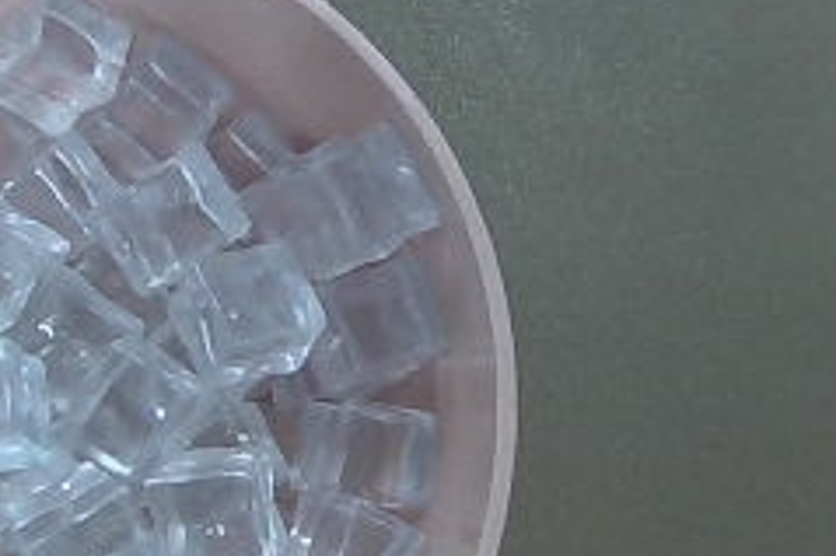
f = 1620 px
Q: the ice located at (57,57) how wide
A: approx. 2.7 centimeters
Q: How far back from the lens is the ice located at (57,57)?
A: approx. 34.3 centimeters
